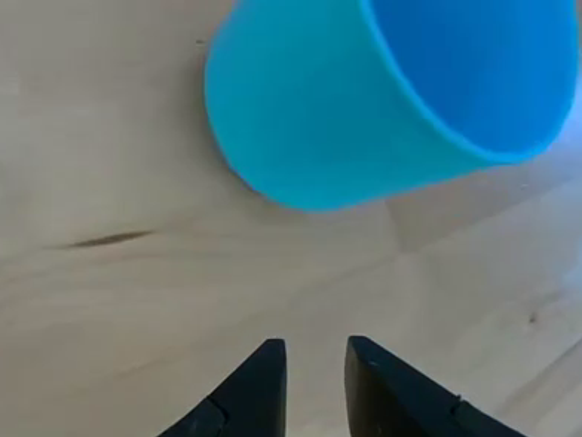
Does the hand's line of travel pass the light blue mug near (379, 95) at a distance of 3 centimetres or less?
No.
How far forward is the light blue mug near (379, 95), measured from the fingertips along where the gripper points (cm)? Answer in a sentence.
The approach depth from the fingertips to the light blue mug near (379, 95) is about 2.0 centimetres.
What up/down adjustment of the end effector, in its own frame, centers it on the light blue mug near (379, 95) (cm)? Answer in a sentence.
The up/down move of the end effector in its own frame that lines it up with the light blue mug near (379, 95) is 5.6 centimetres up.
